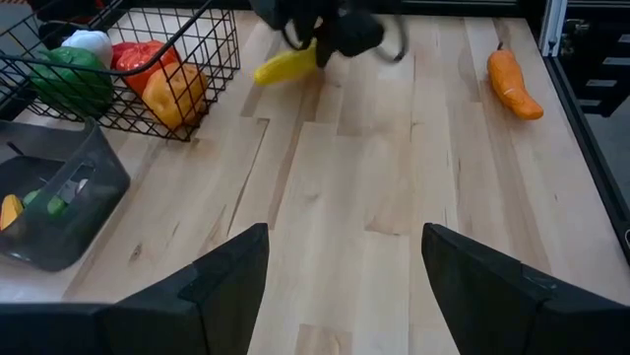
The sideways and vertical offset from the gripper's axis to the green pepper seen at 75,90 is 30.4 cm to the left and 2.8 cm up.
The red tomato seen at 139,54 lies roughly 42.5 cm from the fingertips.
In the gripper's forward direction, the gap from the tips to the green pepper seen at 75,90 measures 29.7 cm.
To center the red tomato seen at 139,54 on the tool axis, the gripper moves 24.3 cm to the left and 6.9 cm up.
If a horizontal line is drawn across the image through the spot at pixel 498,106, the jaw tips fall below it.
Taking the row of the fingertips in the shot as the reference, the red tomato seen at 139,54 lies above it.
